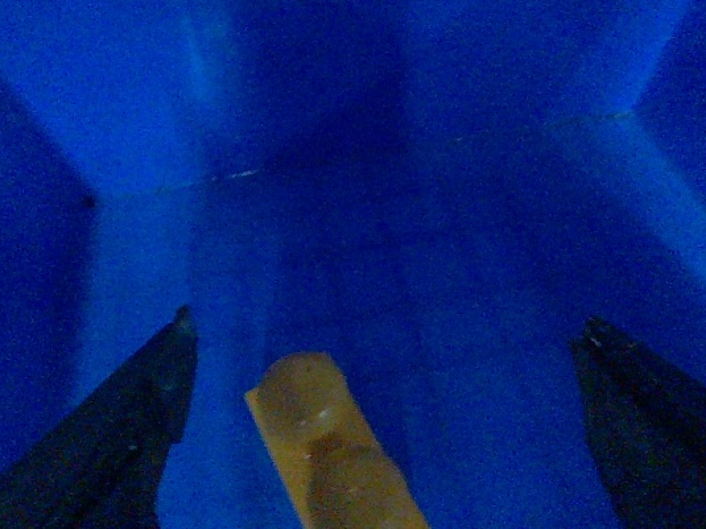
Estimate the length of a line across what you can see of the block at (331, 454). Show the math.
True size ≈ 3.0 cm
Edges: (282, 480), (373, 434)
Size in pixels = sqrt((373 - 282)^2 + (480 - 434)^2) = 102 px
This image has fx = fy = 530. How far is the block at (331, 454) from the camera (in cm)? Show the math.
Distance from the camera = focal length * true size / size in pixels = 530 * 3.0 / 102 = 15.6 cm
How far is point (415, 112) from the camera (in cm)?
27.3
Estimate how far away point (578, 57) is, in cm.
26.8
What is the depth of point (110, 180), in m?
0.276
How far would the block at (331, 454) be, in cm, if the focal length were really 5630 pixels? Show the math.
Distance from the camera = focal length * true size / size in pixels = 5630 * 3.0 / 102 = 165.6 cm
